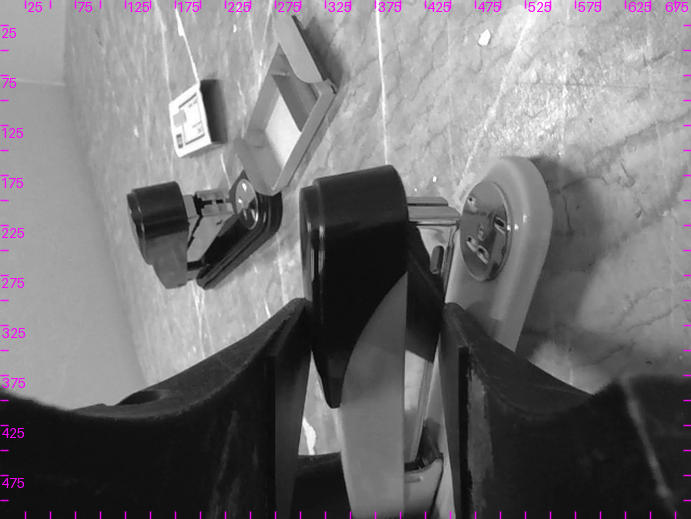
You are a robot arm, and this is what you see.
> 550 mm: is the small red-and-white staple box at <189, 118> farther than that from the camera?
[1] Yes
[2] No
[2] No
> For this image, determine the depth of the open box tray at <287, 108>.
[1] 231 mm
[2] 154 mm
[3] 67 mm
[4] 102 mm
[1] 231 mm
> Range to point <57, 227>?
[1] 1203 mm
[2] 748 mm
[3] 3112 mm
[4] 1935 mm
[2] 748 mm
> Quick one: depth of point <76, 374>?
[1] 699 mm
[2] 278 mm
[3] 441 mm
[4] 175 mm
[1] 699 mm
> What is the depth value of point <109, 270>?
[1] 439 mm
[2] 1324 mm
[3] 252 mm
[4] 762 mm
[4] 762 mm
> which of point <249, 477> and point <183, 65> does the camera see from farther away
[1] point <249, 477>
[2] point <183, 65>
[2] point <183, 65>
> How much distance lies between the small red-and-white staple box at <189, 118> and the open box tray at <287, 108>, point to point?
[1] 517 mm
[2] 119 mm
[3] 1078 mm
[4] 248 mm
[2] 119 mm
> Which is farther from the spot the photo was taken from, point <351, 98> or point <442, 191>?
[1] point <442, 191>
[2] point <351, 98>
[2] point <351, 98>
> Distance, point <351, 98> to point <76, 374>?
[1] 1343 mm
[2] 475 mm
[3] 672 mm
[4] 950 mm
[3] 672 mm
